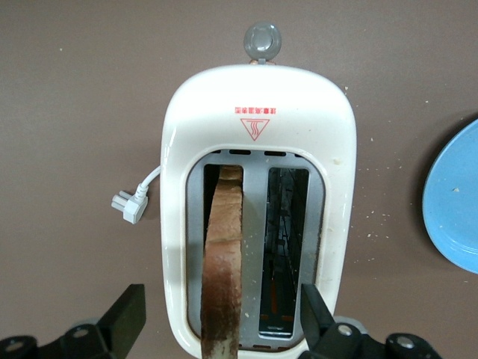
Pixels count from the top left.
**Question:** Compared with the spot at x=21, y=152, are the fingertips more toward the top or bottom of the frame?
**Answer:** Bottom.

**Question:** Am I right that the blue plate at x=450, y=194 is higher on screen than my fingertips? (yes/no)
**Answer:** Yes.

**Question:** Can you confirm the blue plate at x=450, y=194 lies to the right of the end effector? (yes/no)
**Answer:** Yes.

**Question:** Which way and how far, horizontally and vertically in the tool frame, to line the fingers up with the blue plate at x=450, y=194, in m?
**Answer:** Right: 0.250 m, up: 0.034 m.

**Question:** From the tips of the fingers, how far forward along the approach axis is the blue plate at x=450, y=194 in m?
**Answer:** 0.169 m.

